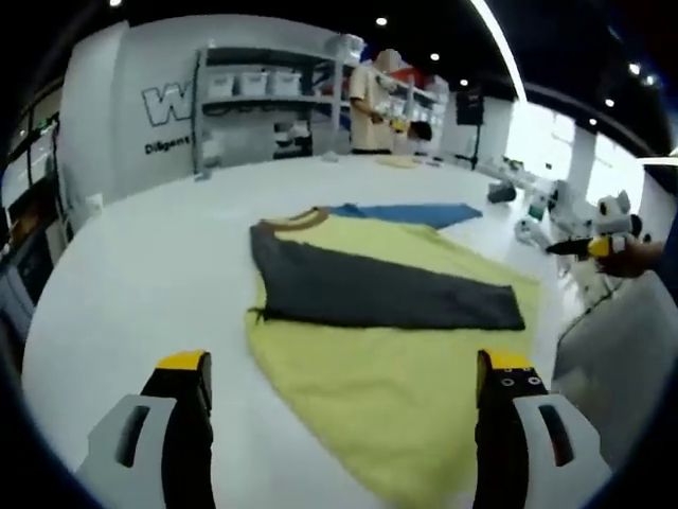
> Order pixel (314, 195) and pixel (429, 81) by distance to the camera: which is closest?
Closer: pixel (314, 195)
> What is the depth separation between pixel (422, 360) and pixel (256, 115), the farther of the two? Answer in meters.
I'd say 2.03 m.
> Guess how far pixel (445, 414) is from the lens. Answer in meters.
About 0.13 m.
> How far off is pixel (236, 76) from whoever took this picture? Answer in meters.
It's roughly 1.44 m from the lens.
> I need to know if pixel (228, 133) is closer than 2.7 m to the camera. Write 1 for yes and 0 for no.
1
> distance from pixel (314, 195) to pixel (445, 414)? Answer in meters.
They're about 0.53 m apart.
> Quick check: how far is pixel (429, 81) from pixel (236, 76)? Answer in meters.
Best guess: 4.09 m.
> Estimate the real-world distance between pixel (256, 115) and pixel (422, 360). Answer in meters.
Straight line: 2.93 m.
